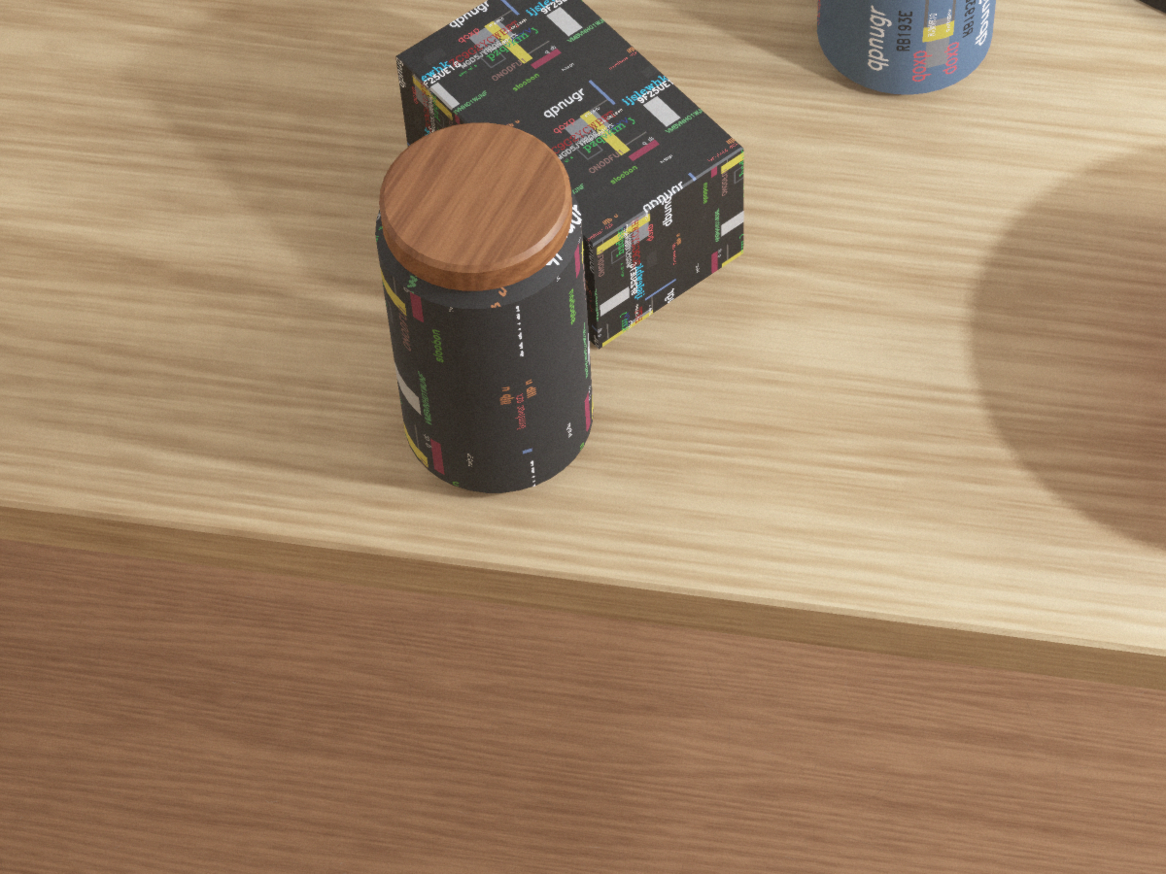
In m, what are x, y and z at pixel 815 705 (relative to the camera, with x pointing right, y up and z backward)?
(0.160, -0.185, -2.157)

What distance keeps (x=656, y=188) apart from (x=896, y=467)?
14.9 centimetres

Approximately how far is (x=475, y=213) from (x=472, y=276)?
0.087ft

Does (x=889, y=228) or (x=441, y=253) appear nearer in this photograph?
(x=441, y=253)

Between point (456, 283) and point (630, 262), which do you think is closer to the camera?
point (456, 283)

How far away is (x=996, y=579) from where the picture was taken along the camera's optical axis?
1236 mm

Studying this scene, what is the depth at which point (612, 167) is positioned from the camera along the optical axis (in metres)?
1.271

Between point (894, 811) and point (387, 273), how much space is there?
1025 millimetres

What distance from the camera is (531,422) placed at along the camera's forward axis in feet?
4.024

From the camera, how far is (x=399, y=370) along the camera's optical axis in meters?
1.229

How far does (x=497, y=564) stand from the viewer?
1.249 metres

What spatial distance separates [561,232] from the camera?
45.61 inches

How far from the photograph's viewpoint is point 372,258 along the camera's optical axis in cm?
133.9

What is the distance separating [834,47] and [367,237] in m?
0.221

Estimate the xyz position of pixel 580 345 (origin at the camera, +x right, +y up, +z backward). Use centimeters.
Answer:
(-0.1, 3.6, -122.0)

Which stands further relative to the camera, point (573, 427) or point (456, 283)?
point (573, 427)

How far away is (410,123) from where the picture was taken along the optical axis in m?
1.340
